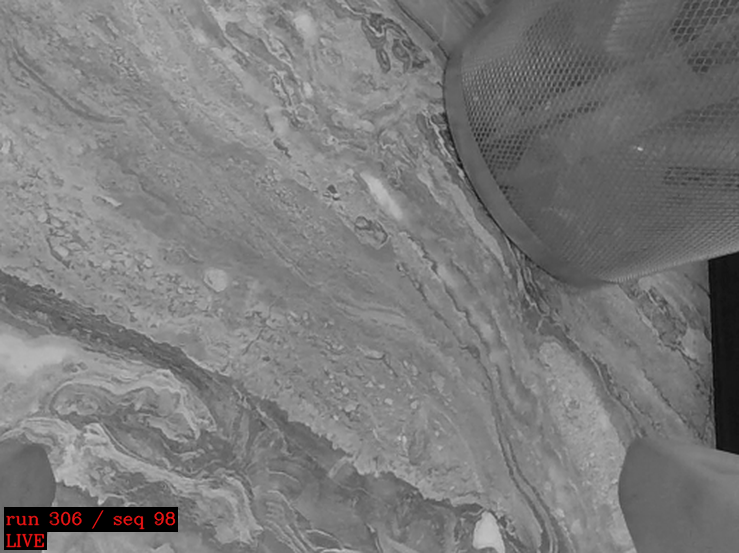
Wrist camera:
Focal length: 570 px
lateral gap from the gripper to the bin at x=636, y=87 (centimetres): right by 14.5
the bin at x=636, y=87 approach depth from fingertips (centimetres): 21.2
